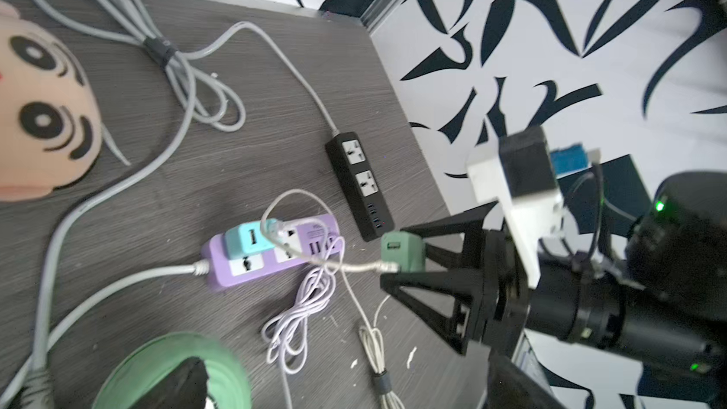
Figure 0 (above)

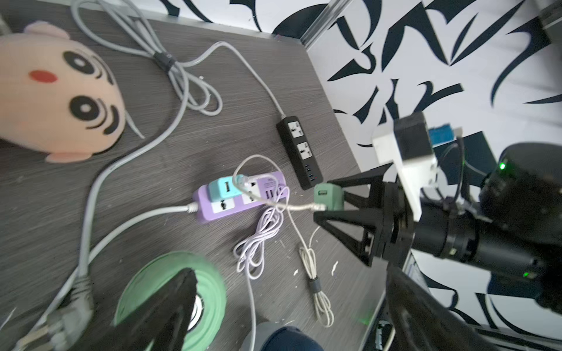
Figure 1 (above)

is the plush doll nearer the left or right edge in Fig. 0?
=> Left.
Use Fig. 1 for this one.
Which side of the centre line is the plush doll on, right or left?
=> Left.
